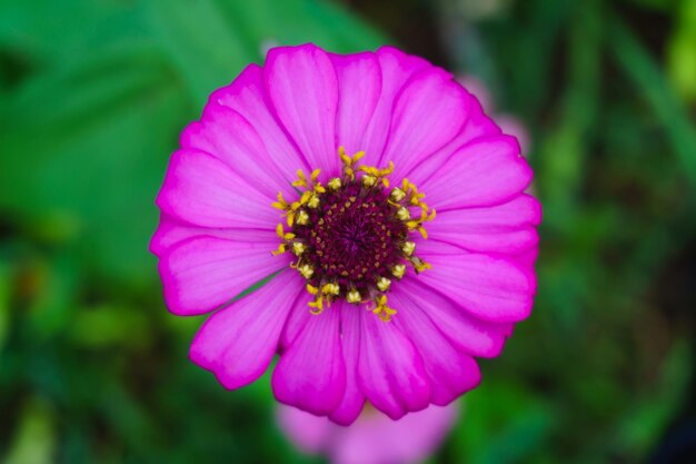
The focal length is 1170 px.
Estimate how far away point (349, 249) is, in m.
0.189
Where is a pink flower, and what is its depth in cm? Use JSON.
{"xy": [348, 232], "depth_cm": 18.9}
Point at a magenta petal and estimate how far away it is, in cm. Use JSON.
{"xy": [306, 100], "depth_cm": 18.0}
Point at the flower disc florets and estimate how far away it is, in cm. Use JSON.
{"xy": [354, 234], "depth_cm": 18.9}
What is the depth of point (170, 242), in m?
0.176
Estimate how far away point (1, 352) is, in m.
0.275
